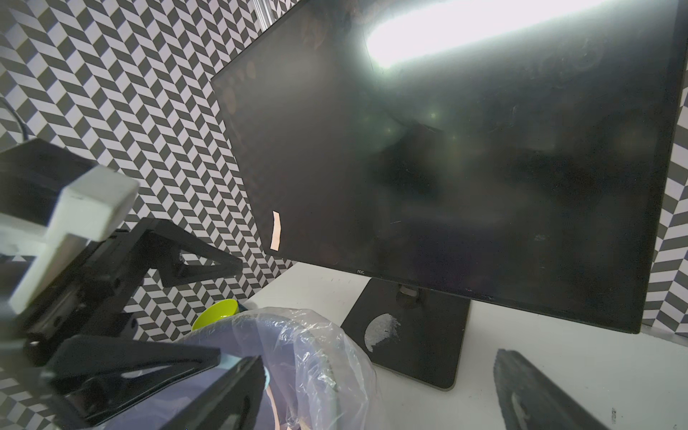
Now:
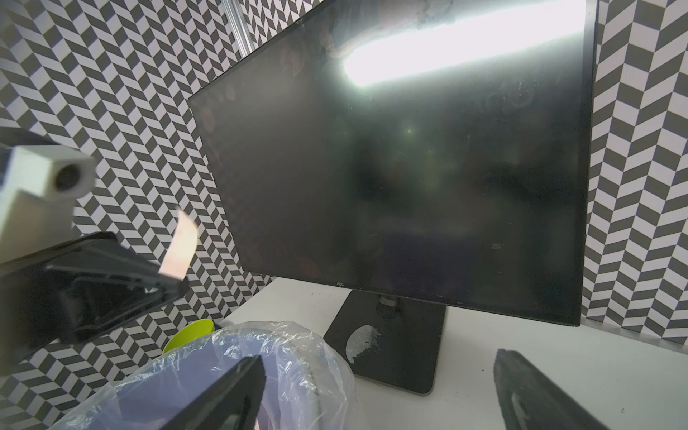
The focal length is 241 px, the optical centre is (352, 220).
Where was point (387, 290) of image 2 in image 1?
[410, 280]
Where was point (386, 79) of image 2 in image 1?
[417, 45]
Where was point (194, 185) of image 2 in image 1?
[218, 168]
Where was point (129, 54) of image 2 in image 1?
[156, 36]
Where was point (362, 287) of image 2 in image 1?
[382, 276]
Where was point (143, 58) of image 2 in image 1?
[168, 40]
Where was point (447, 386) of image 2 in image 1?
[471, 382]
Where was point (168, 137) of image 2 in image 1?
[193, 120]
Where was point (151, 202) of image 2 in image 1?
[178, 185]
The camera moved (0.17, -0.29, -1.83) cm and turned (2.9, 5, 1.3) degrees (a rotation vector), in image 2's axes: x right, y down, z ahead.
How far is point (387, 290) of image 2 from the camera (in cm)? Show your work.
In image 1: (410, 280)
Lens distortion: small
Corrected for the turn = (410, 280) rotated by (-2.9, -5, -1.3) degrees = (390, 291)
Disparity in x = 390 - 387 = 3 px, too small to triangulate
Depth ≈ 34.7 cm
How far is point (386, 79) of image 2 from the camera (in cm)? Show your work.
In image 1: (417, 45)
Lens distortion: small, but non-square pixels can throw off triangulation
Depth ≈ 25.9 cm
